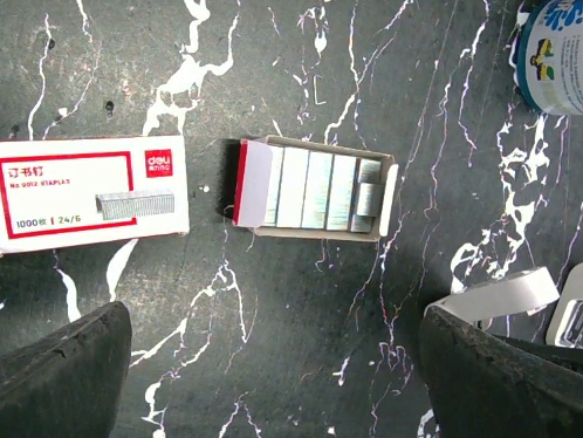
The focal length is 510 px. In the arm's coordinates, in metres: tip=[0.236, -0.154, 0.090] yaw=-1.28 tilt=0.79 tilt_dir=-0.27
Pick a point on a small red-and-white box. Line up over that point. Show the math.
Small red-and-white box: at (91, 190)
Where the gripper would land: (188, 261)
Gap right in the picture ≈ -0.039 m
Gap up in the picture ≈ 0.035 m
Picture right, in the arm's axes = (cos(yaw), sin(yaw)) = (cos(-1.28), sin(-1.28)) = (0.287, -0.958)
Picture up, in the arm's axes = (-sin(yaw), cos(yaw)) = (0.958, 0.287)
Move = gap right × picture right + gap up × picture up = -0.039 × (0.287, -0.958) + 0.035 × (0.958, 0.287) = (0.022, 0.047) m
New position = tip + move = (0.236, -0.154) + (0.022, 0.047) = (0.258, -0.107) m
Distance to move = √(0.022² + 0.047²) = 0.052 m
Already lined up (within 0.02 m)? 0.052 ≥ 0.02, so no
